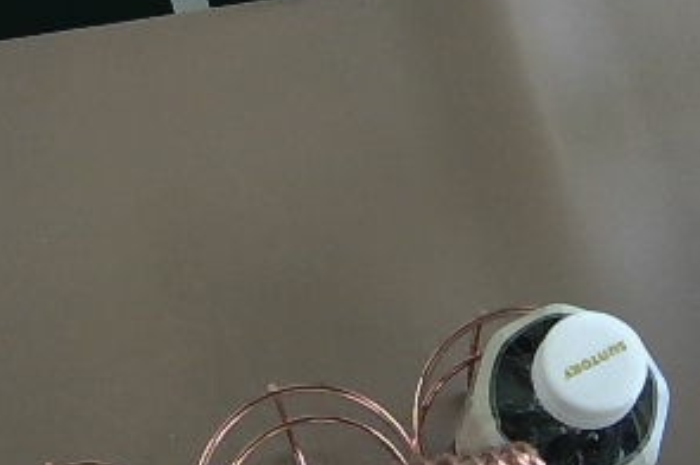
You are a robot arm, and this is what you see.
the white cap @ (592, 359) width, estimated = 3.0 centimetres
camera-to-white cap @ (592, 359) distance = 30.8 centimetres
